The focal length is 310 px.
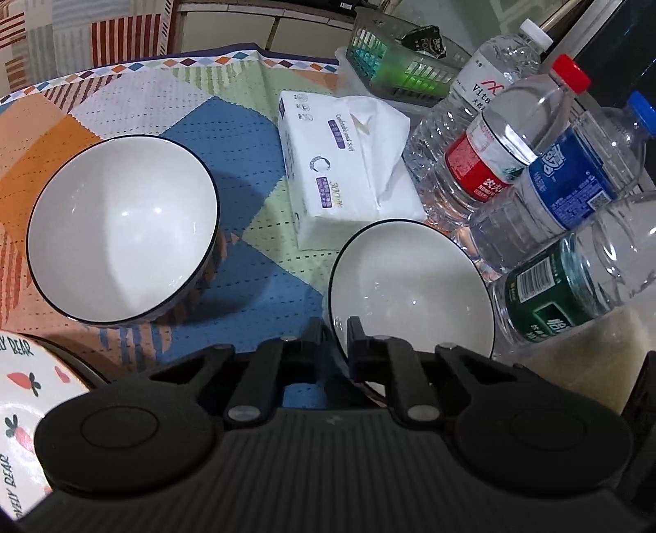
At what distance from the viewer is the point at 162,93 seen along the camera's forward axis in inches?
10.00

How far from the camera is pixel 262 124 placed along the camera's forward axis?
27.4cm

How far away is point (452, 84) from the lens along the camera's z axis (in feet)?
0.805

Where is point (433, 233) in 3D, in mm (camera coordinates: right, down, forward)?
(68, -13, 196)

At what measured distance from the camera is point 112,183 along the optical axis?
0.159 meters

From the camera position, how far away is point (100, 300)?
0.144m

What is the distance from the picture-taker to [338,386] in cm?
18.1

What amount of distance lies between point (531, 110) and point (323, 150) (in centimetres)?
16.1

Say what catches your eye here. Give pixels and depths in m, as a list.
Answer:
- green basket (394, 66): 0.245 m
- white tissue pack (340, 164): 0.205 m

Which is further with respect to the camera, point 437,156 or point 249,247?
point 437,156

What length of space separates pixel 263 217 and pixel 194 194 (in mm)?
71

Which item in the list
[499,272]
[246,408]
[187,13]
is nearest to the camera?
[246,408]

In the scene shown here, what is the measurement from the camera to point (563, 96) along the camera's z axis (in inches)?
5.85

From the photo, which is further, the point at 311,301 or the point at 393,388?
the point at 311,301

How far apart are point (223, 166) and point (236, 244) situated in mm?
76

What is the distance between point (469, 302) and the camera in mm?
189

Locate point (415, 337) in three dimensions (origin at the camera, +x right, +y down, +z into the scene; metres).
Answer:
(0.055, 0.055, 0.191)

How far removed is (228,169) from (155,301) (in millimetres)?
127
